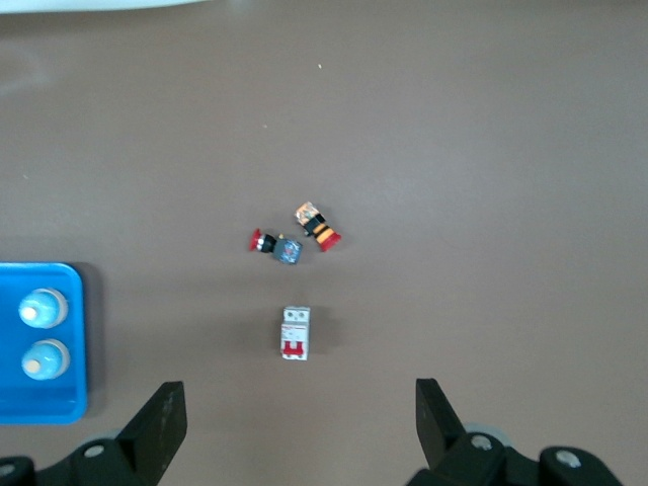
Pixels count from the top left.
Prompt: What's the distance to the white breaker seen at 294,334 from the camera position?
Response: roughly 575 millimetres

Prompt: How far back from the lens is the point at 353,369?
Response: roughly 640 millimetres

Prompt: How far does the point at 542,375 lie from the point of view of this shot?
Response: roughly 629 millimetres

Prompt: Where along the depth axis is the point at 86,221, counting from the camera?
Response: roughly 641 millimetres

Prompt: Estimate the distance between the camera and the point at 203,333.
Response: roughly 645 millimetres

